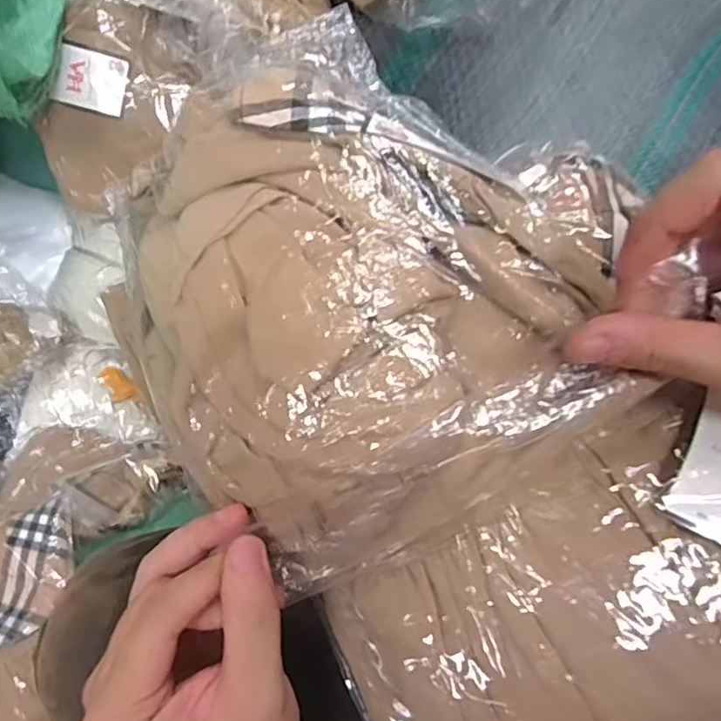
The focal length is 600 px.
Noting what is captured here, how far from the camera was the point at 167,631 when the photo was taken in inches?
8.58

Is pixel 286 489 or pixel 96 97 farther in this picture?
pixel 96 97

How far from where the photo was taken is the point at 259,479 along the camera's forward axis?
0.247m

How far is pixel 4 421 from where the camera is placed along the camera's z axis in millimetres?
695

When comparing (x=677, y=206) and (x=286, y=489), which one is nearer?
(x=677, y=206)

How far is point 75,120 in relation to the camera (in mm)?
631

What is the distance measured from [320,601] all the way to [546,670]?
10.8 cm

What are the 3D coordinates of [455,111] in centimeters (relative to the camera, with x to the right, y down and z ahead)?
(9.9, -26.4, 67.3)

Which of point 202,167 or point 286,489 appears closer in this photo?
point 286,489

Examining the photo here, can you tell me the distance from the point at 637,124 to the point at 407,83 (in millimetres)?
243

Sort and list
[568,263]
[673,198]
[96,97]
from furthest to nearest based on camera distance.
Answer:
[96,97], [568,263], [673,198]

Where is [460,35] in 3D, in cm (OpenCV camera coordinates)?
(9.8, -32.6, 64.0)

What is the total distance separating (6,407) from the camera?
698 millimetres

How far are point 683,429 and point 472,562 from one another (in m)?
0.109

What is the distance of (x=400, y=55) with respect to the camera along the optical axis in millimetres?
657

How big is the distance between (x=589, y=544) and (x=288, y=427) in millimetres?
135

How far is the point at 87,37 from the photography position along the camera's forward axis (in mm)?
620

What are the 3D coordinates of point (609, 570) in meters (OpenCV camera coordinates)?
(0.101, 0.087, 0.251)

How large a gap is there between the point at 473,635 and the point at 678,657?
7.7 centimetres

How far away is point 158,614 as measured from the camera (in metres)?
0.218

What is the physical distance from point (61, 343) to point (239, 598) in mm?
614

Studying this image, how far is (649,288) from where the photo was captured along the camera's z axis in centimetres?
24.8

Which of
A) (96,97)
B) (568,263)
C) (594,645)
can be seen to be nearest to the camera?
(594,645)
